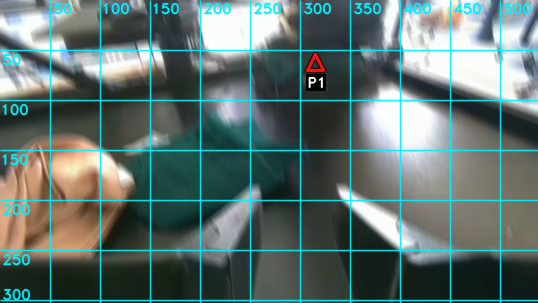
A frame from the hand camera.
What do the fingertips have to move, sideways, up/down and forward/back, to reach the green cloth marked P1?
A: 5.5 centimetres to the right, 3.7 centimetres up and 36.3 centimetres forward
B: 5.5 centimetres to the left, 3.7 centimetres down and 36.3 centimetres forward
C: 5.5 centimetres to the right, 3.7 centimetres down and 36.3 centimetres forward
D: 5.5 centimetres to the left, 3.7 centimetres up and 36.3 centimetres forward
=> A
